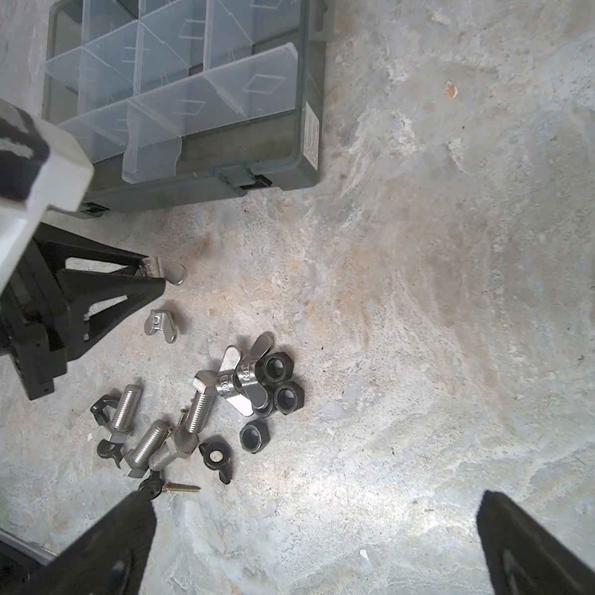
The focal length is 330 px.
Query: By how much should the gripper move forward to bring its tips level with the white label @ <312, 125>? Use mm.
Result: Around 206 mm
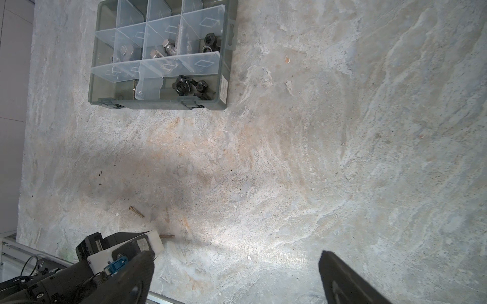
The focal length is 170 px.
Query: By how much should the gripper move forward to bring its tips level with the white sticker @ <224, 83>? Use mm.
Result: Around 233 mm
